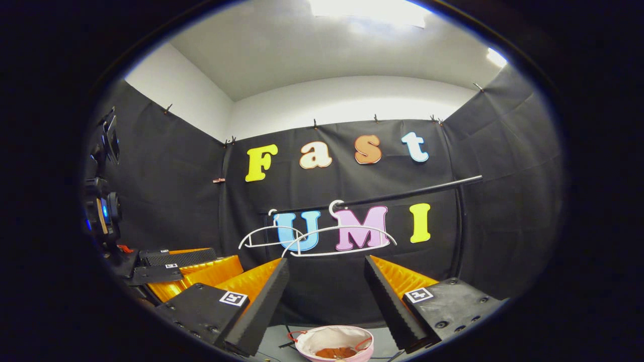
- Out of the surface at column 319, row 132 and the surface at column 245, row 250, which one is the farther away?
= surface at column 319, row 132
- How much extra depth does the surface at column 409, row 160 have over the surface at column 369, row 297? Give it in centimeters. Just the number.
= 20.5
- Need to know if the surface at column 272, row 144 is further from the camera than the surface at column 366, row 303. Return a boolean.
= True
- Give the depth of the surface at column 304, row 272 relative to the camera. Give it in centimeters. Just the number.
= 54.4
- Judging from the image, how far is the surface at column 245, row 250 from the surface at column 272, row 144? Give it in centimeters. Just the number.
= 62.1
